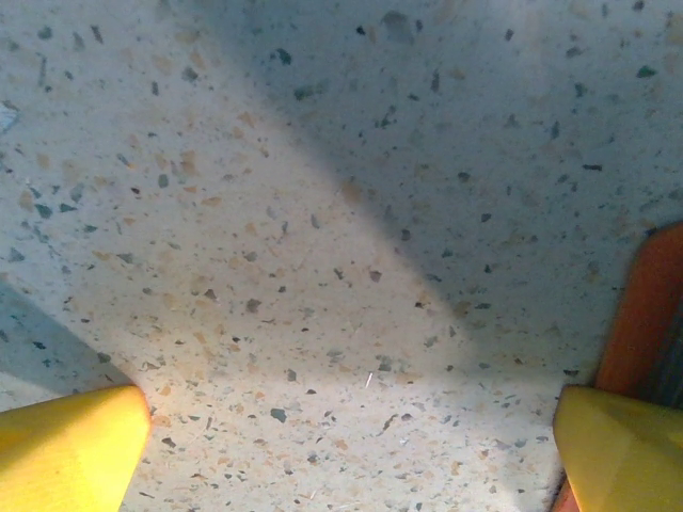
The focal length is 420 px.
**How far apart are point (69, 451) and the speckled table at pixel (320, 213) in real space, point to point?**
5.9 cm

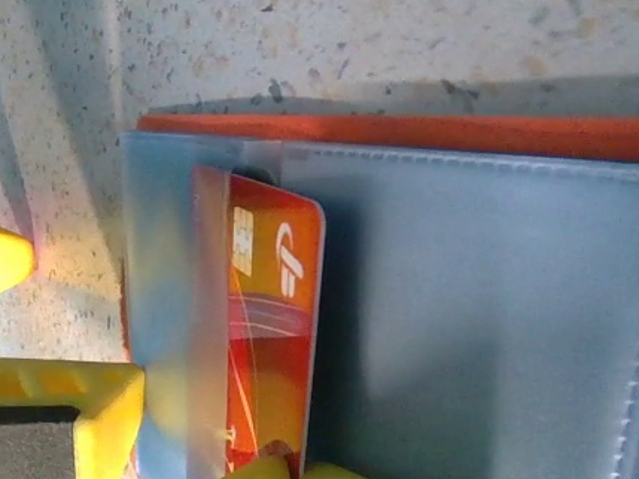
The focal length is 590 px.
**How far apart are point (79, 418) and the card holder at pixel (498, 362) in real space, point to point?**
8.1 cm

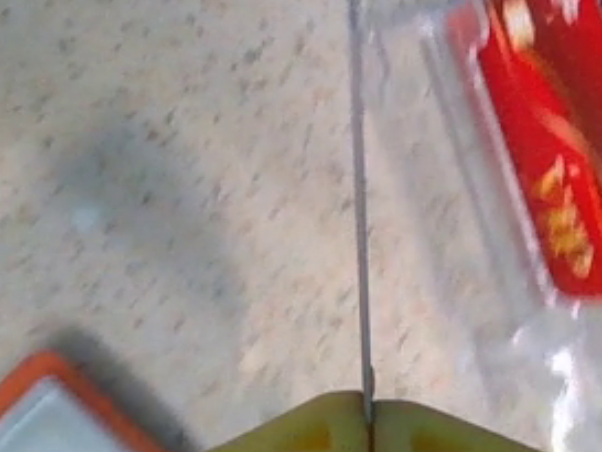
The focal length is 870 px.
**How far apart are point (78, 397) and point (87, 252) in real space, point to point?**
4.3 cm

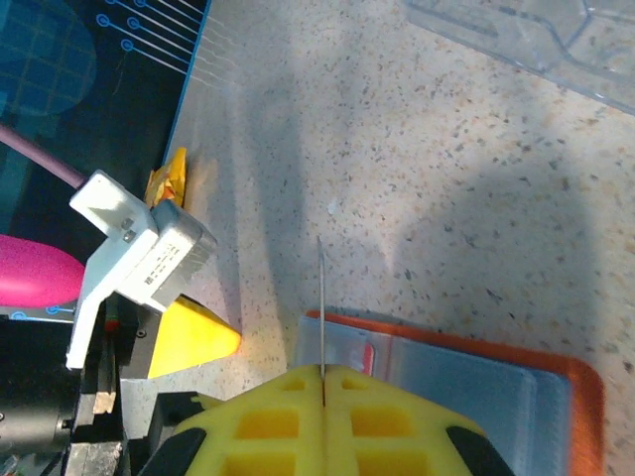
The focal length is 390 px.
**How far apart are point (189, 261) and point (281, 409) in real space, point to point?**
10.8 cm

